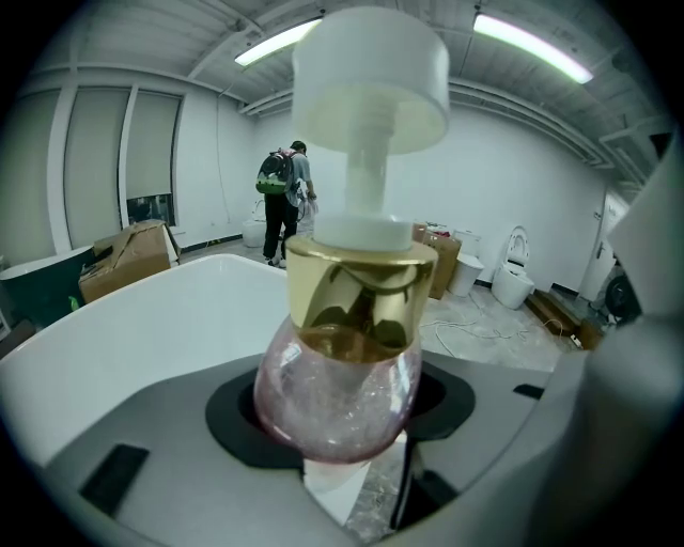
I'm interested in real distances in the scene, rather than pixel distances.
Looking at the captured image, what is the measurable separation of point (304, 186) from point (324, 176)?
15.47 inches

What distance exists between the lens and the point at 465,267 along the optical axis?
153.0 cm

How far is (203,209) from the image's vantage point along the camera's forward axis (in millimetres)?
2114

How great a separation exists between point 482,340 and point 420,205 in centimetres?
177.4

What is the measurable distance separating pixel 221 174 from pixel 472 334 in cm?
405.7

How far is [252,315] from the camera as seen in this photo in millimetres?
512

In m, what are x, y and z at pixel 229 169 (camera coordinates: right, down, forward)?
(-2.033, -1.879, 2.278)

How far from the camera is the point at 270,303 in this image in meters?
0.483

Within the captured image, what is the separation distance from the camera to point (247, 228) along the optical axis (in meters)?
2.343

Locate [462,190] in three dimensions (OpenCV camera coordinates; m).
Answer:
(1.601, -1.095, 1.718)

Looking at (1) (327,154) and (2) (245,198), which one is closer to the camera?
(1) (327,154)

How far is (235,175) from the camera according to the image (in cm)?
243.6

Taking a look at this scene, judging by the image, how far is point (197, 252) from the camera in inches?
81.50

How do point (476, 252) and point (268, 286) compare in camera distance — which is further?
point (476, 252)

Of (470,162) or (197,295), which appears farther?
(470,162)

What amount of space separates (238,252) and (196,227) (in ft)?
3.065

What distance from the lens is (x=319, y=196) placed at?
244.8 cm
